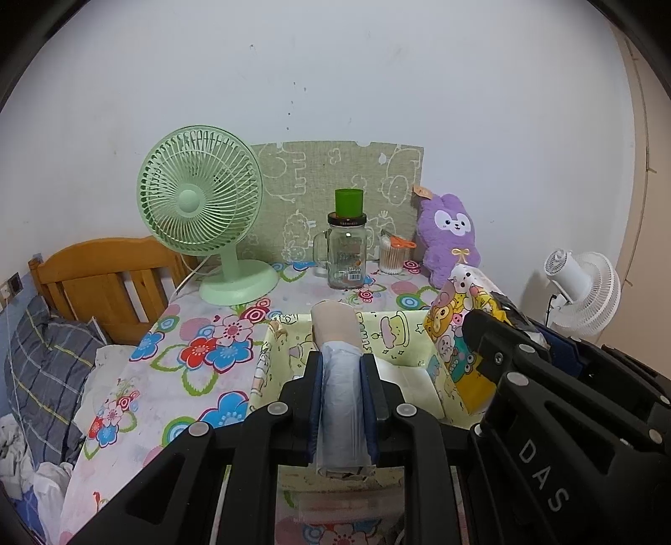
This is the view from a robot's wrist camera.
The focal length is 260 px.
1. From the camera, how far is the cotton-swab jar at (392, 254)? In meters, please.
Around 0.538 meters.
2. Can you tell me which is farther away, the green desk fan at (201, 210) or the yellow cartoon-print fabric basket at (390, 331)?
The green desk fan.
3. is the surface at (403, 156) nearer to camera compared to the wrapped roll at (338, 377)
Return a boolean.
False
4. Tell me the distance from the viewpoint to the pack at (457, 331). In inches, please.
Around 5.2 inches.
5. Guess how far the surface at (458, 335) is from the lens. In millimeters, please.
Around 130 millimeters.
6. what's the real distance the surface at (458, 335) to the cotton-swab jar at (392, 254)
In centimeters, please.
Around 42.4 centimeters.
